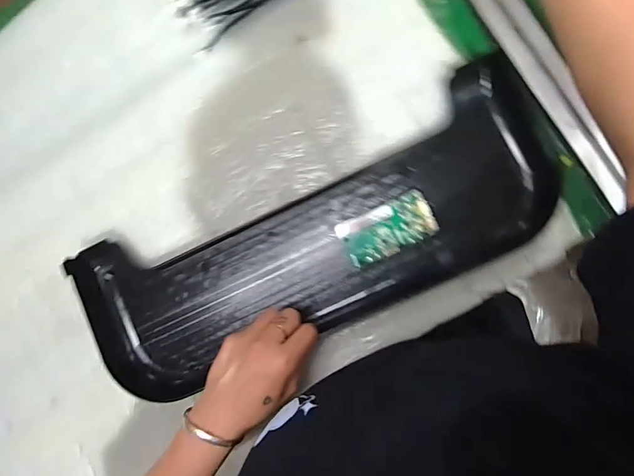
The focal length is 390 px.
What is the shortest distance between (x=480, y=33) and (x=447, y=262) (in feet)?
0.819

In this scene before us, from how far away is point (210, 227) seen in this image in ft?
1.433

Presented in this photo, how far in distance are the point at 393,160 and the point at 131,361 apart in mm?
350

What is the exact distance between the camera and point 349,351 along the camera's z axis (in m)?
0.410

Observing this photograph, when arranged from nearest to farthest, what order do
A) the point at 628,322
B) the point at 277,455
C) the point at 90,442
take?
the point at 628,322, the point at 277,455, the point at 90,442

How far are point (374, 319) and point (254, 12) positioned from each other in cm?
36.7

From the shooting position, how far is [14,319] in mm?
454

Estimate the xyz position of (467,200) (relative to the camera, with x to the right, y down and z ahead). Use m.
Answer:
(0.156, -0.039, 0.400)

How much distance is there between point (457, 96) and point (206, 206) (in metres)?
0.295

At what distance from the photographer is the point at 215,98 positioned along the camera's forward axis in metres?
0.440

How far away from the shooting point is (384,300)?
1.341 feet

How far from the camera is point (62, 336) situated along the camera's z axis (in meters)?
0.449

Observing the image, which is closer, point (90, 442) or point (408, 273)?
point (408, 273)

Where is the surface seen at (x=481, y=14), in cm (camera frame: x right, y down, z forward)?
(17.7, -24.0, 41.5)

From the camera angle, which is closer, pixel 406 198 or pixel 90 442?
pixel 406 198

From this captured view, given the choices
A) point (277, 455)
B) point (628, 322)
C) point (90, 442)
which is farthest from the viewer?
point (90, 442)

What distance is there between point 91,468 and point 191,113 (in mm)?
425

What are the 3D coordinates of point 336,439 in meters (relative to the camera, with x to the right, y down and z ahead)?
(0.020, 0.210, 0.401)

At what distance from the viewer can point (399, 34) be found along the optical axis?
417mm

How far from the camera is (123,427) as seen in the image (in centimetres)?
44.2

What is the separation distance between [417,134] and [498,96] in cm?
8.8

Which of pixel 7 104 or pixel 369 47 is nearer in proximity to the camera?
pixel 369 47

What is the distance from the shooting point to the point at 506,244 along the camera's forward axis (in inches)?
15.14
